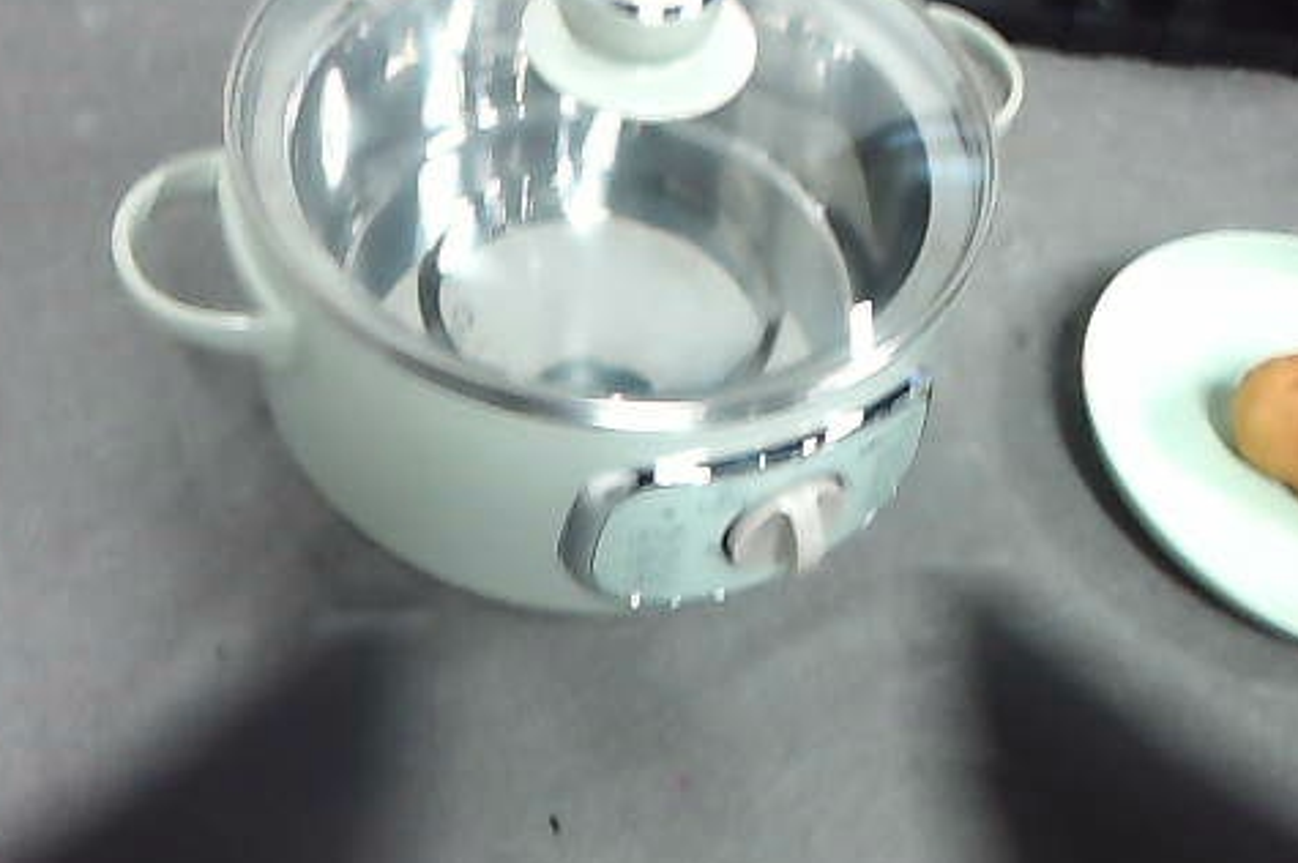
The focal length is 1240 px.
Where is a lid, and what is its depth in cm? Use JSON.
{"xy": [752, 217], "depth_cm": 51.2}
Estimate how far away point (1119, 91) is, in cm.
65.9
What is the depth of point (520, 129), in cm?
48.9
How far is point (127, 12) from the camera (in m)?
0.599
